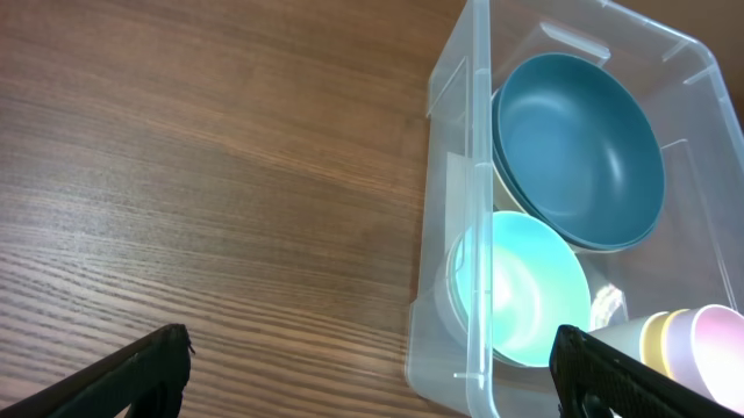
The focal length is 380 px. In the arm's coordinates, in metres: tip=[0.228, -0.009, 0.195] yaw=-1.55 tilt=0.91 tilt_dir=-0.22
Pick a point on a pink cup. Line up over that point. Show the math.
Pink cup: at (703, 352)
Going straight down, the gripper lands at: (287, 363)
Gap right in the picture: about 0.255 m
Gap up in the picture: about 0.007 m
Picture right, in the arm's axes = (cos(yaw), sin(yaw)) = (cos(-1.55), sin(-1.55)) = (0.021, -1.000)
Picture up, in the arm's axes = (-sin(yaw), cos(yaw)) = (1.000, 0.021)
Move = gap right * picture right + gap up * picture up = 0.255 * (0.021, -1.000) + 0.007 * (1.000, 0.021) = (0.012, -0.255) m
Goal = tip + move = (0.228, -0.009) + (0.012, -0.255) = (0.240, -0.264) m
Length of the move = sqrt(0.012^2 + (-0.255)^2) = 0.255 m
Lined up to begin with (within 0.02 m)? 0.255 >= 0.02, so no
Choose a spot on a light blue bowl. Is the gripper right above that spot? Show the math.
Light blue bowl: at (541, 288)
Going straight down, the gripper lands at: (287, 363)
Gap right in the picture: about 0.210 m
Gap up in the picture: about 0.064 m
Picture right, in the arm's axes = (cos(yaw), sin(yaw)) = (cos(-1.55), sin(-1.55)) = (0.021, -1.000)
Picture up, in the arm's axes = (-sin(yaw), cos(yaw)) = (1.000, 0.021)
Move = gap right * picture right + gap up * picture up = 0.210 * (0.021, -1.000) + 0.064 * (1.000, 0.021) = (0.068, -0.209) m
Goal = tip + move = (0.228, -0.009) + (0.068, -0.209) = (0.296, -0.218) m
Length of the move = sqrt(0.068^2 + (-0.209)^2) = 0.220 m
Lined up (within 0.02 m)? 0.220 >= 0.02, so no
